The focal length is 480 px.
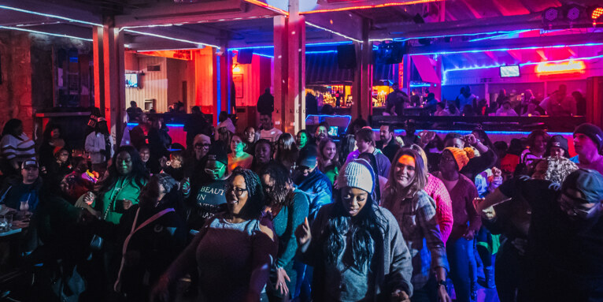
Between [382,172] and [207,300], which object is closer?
[207,300]

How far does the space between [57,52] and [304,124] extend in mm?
8756

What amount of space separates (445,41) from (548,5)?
259cm

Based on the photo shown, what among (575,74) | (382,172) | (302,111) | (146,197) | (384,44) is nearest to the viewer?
(146,197)

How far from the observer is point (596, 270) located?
2609 millimetres

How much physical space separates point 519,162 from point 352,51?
278 inches

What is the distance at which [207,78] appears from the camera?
60.4ft

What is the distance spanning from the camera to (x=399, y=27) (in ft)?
39.3

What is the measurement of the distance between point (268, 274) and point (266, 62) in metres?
17.3

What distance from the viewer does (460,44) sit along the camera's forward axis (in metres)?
13.0

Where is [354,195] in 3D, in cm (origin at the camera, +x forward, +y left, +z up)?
(263, -29, -25)

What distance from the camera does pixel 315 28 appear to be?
1308 cm

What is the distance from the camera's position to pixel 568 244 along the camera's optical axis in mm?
2680

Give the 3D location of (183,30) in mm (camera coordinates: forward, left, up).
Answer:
(12914, 3182, 3235)

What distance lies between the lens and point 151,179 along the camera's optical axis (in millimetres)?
3627

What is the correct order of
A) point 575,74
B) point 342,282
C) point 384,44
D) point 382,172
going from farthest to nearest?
point 575,74 → point 384,44 → point 382,172 → point 342,282

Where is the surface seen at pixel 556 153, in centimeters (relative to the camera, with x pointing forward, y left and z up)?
(469, -248, -2)

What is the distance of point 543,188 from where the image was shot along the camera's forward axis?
295 cm

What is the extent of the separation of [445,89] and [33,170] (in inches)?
768

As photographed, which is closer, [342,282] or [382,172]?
[342,282]

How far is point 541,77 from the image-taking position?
1984cm

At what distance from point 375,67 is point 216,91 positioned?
534 cm

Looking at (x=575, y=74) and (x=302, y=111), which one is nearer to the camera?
(x=302, y=111)
